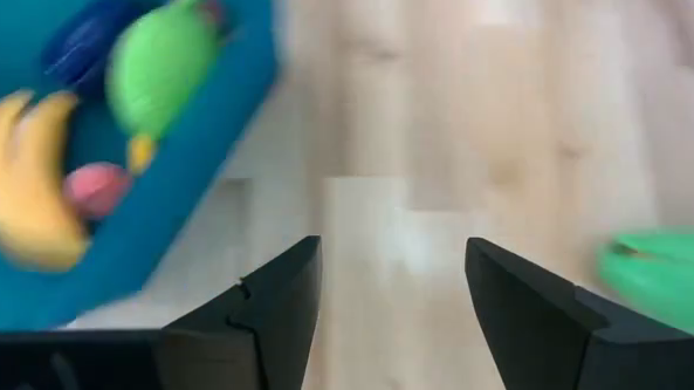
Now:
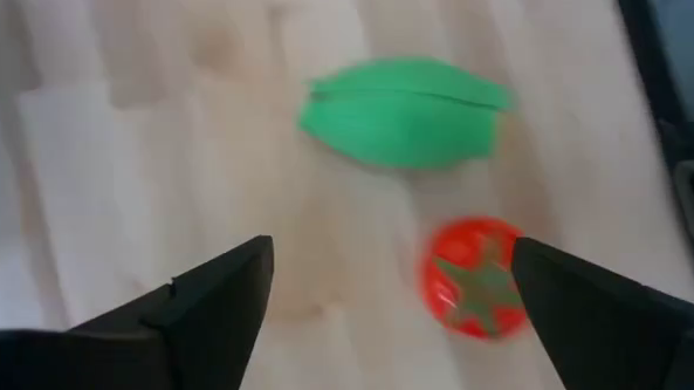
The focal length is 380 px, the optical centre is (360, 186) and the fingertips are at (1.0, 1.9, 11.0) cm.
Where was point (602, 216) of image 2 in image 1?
out of view
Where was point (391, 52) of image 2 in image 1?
[681, 222]
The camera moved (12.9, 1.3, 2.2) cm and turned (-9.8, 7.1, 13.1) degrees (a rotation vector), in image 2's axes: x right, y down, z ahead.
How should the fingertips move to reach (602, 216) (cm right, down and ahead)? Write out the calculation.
Match in image 1: out of view, so can't triangulate
Depth by eye ≈ 20.5 cm
Right of the camera = (x - centre x) · depth / focal length = (602 - 360) · 20.5 / 380 = 13.1 cm
Down from the camera = (y - centre y) · depth / focal length = (216 - 186) · 20.5 / 380 = 1.6 cm
From the fingertips = (right, down, depth) - fingertips = (13.1, 1.6, 20.5) - (1.0, 1.9, 11.0) = (12.1, -0.3, 9.5) cm
Between the fingers? no
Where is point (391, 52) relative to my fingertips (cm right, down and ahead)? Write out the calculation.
Match in image 1: (681, 222)
Lens distortion: small
With the camera's turn undone = (681, 222) rotated by (9.8, -7.1, -13.1) degrees = (604, 94)
Parallax in x = 604 - 391 = 213 px
Pixels from centre = 604 - 360 = 244 px
Depth = (focal length · move right - pixels from centre · move ahead) / parallax = (380 · 12.9 - 244 · 2.2) / 213 = (4902 - 536.8) / 213 = 4365.2 / 213 = 20.5 cm
Right of the camera = (x - centre x) · depth / focal length = (391 - 360) · 20.5 / 380 = 1.7 cm
Down from the camera = (y - centre y) · depth / focal length = (52 - 186) · 20.5 / 380 = -7.2 cm
From the fingertips = (right, down, depth) - fingertips = (1.7, -7.2, 20.5) - (1.0, 1.9, 11.0) = (0.7, -9.1, 9.5) cm
Between the fingers? no
